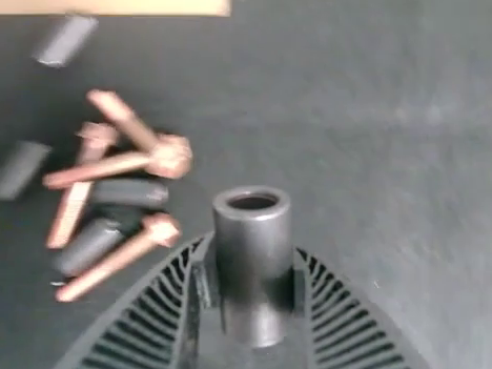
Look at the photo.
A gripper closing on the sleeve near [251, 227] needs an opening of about 0.8 in.
